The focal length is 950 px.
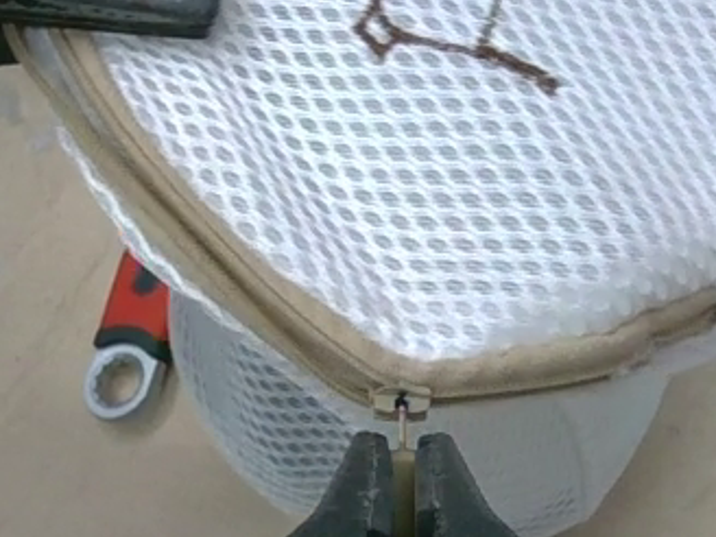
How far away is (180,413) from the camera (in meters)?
0.36

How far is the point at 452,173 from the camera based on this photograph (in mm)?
167

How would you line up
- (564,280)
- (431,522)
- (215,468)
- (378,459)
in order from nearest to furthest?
(431,522) → (378,459) → (564,280) → (215,468)

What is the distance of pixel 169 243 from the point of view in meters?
0.17

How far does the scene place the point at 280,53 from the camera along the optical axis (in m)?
0.18

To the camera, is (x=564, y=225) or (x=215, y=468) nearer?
(x=564, y=225)

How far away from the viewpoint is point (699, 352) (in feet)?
0.56

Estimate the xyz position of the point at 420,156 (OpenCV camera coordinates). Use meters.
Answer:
(0.011, -0.019, 0.169)

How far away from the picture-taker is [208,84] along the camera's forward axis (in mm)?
174

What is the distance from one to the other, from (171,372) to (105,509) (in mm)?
57

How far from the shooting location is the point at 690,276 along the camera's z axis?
162 mm

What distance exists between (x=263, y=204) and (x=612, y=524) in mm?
185

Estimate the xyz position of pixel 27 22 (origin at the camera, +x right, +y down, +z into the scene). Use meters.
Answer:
(-0.058, -0.043, 0.175)

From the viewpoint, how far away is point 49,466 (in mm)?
369

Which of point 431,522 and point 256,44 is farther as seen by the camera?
point 256,44

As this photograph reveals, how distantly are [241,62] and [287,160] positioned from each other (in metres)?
0.02

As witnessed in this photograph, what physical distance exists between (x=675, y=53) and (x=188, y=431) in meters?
0.24

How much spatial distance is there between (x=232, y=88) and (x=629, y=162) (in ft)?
0.24

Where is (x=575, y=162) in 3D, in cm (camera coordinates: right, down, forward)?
(3.8, -1.8, 16.7)

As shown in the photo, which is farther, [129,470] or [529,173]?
[129,470]

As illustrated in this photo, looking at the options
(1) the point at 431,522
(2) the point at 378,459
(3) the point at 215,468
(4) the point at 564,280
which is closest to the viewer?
(1) the point at 431,522

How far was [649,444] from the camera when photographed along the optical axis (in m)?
0.30

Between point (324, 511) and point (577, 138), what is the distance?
3.60 inches
